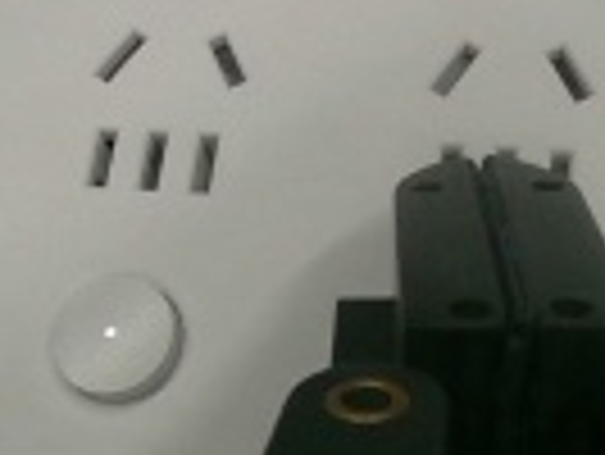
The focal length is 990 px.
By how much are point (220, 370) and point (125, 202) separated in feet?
0.080

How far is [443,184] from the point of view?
103 millimetres

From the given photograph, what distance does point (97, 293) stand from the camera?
114 millimetres

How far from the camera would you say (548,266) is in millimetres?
84

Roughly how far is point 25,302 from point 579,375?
2.63 inches

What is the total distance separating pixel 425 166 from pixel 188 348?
3.4 centimetres

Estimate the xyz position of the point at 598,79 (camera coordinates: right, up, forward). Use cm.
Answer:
(3.6, 1.8, 11.6)

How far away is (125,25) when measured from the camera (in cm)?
13.0

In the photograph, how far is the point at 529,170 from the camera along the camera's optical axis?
0.360 feet

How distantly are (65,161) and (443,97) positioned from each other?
46 mm

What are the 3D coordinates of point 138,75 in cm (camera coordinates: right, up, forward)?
(-2.0, 1.9, 12.7)

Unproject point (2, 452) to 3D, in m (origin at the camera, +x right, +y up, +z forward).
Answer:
(-0.033, -0.025, 0.110)

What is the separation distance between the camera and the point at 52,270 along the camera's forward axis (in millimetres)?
118

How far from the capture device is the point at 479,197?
3.82 inches

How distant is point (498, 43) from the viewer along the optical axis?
12.1cm

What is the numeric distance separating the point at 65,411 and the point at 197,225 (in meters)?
0.026

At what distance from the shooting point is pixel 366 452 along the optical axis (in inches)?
2.71
